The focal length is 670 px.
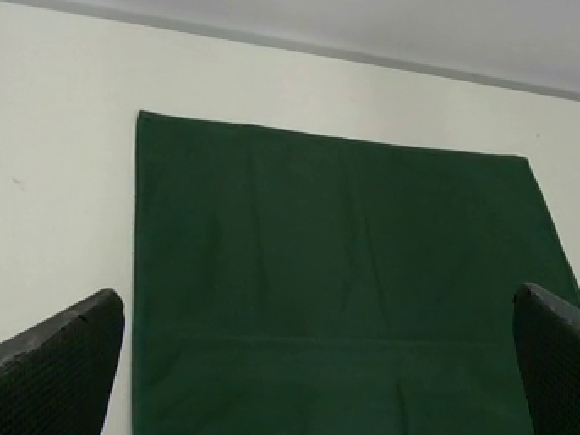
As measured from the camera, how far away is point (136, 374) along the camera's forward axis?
0.54 metres

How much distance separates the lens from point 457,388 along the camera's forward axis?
2.011 feet

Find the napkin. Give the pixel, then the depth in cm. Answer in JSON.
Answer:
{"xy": [345, 351], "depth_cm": 60.1}

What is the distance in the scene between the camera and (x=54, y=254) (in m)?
0.57

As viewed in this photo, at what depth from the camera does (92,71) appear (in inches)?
27.01

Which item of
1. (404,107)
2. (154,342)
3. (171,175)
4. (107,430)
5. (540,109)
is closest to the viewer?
(107,430)

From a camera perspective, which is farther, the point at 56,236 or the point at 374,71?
the point at 374,71

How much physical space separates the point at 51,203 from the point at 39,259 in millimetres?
56

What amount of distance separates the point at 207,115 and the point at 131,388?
0.30 meters

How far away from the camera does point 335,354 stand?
59.6 cm

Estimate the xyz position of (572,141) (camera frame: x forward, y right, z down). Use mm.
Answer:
(869, 377, -102)

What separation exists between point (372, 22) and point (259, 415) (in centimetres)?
49.8

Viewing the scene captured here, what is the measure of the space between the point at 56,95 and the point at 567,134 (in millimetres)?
640

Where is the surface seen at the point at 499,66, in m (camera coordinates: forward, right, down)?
(0.902, 0.290, -0.208)

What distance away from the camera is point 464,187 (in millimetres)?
755

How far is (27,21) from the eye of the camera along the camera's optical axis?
69.5 centimetres

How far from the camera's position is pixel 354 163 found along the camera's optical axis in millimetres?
722

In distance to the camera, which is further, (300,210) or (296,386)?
(300,210)
